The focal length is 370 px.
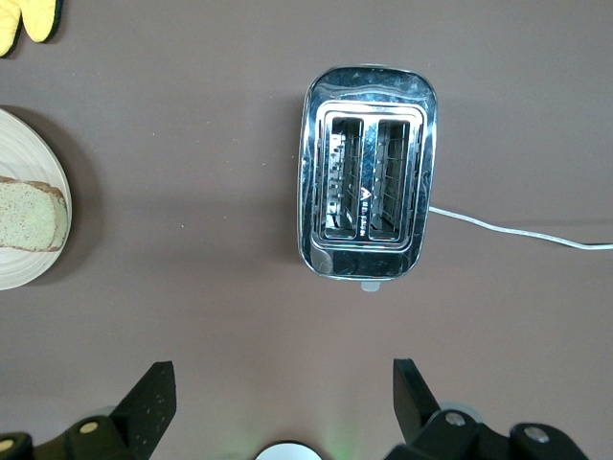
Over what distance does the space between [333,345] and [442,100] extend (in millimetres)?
454

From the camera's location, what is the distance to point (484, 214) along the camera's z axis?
0.62 meters

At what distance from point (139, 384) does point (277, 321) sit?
1.790ft

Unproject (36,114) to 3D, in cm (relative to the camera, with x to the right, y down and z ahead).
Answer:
(-43.6, -18.8, 58.9)

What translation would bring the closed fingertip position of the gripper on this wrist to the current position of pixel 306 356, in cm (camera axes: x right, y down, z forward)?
(0.6, 17.0, 51.3)

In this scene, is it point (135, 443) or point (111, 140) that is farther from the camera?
point (111, 140)

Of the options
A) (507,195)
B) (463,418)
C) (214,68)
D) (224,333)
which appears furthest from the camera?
(224,333)

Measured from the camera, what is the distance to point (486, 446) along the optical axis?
99mm

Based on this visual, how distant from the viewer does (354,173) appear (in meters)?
0.48

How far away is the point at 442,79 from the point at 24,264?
0.74 metres

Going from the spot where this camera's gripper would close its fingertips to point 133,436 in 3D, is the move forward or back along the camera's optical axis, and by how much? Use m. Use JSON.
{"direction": "back", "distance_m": 0.048}

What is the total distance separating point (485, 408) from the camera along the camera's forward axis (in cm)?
69.8

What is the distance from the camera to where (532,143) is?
59.2cm

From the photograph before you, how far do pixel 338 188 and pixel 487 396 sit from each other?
0.50 m

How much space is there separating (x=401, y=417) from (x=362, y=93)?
13.73 inches

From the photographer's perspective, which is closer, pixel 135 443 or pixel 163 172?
pixel 135 443

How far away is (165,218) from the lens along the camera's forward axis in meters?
0.62

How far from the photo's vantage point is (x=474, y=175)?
0.60 m

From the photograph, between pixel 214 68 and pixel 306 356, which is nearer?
pixel 214 68

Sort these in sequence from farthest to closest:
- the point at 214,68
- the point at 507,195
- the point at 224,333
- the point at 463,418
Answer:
1. the point at 224,333
2. the point at 507,195
3. the point at 214,68
4. the point at 463,418

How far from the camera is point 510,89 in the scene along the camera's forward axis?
22.62 inches

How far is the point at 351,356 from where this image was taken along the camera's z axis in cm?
67.6

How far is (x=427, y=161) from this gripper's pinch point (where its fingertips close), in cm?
33.3

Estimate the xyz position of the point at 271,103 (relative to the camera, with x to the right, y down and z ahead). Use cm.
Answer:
(-5.8, -20.1, 58.3)

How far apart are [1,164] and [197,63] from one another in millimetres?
358

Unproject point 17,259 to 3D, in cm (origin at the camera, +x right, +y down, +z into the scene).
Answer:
(-48.7, 4.6, 61.4)

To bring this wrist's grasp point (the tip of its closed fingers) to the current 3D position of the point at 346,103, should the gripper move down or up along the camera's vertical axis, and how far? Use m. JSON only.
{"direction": "up", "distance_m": 0.200}
